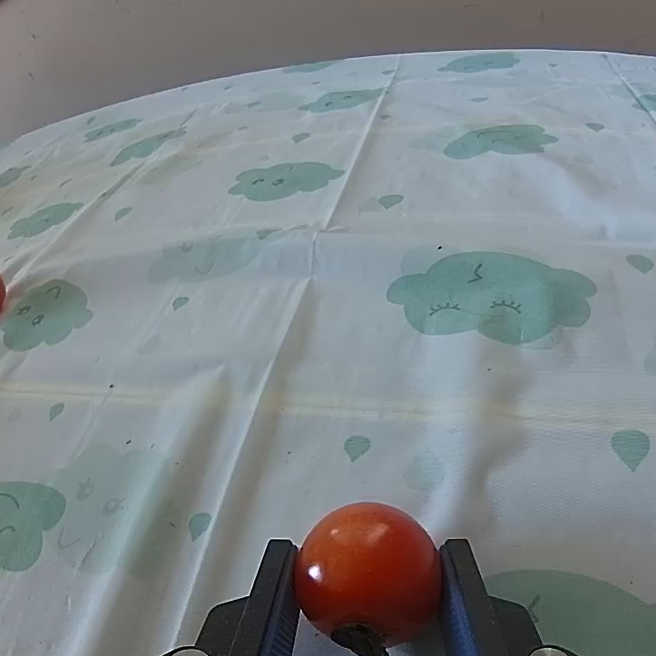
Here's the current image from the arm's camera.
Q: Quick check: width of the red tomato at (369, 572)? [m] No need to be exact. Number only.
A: 0.03
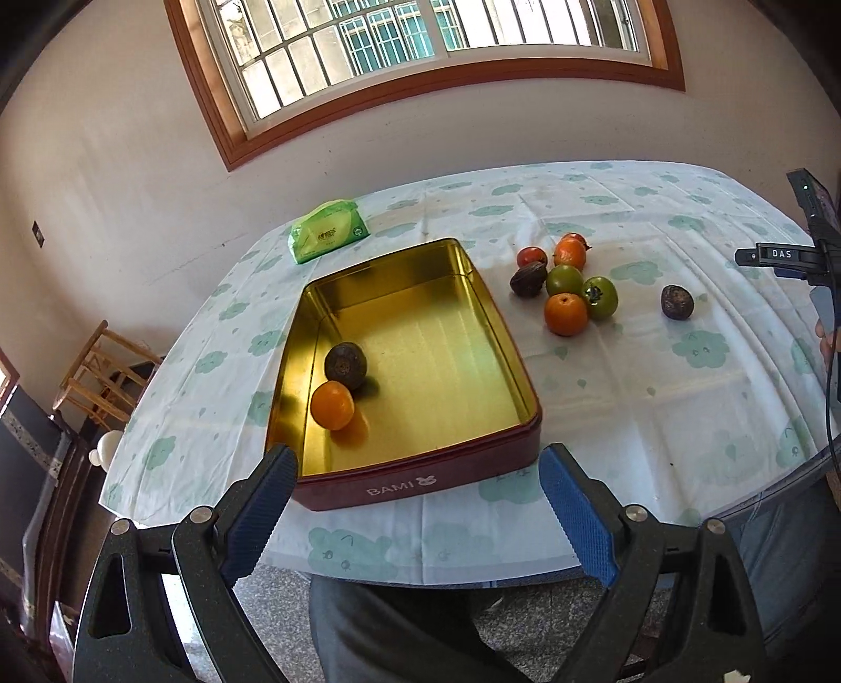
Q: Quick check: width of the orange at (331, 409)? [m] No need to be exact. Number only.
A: 0.04
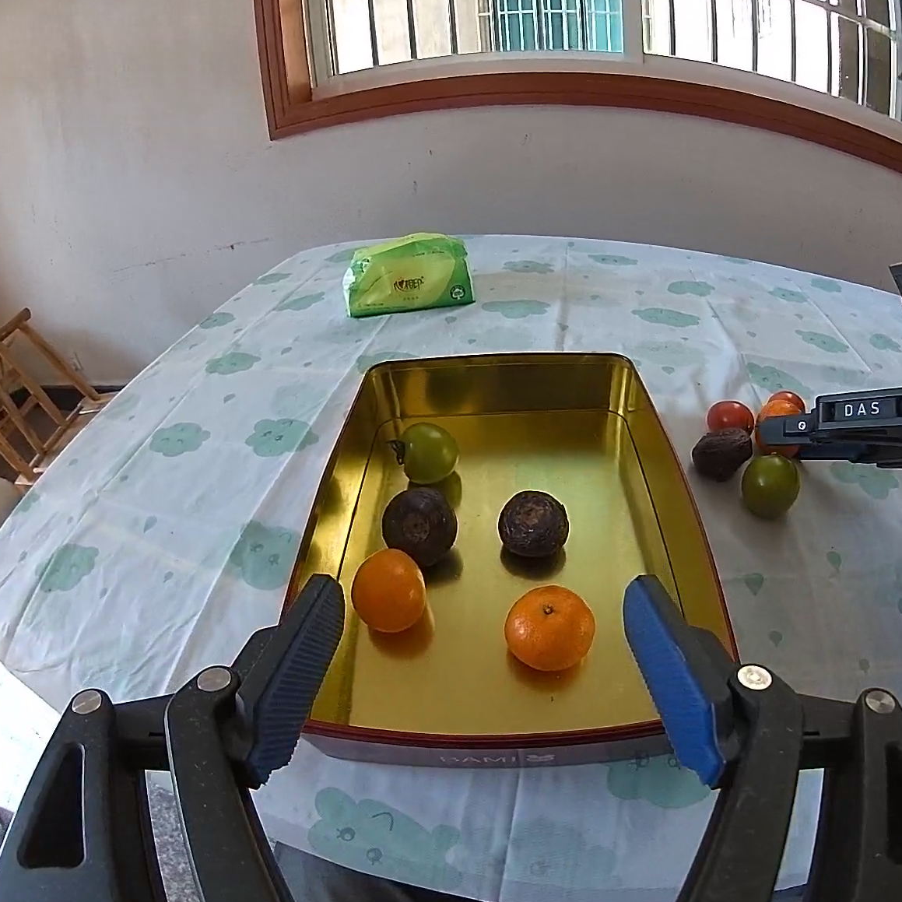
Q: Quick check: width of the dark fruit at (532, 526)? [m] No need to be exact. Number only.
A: 0.04
